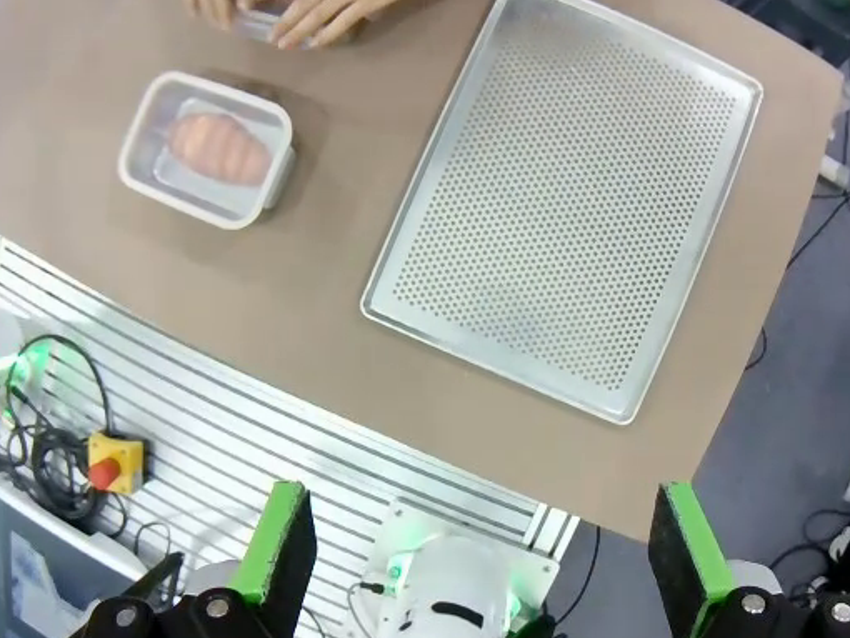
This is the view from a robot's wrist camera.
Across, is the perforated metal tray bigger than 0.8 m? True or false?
False
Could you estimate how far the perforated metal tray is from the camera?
Roughly 0.609 m
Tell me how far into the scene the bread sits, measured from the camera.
Roughly 0.574 m
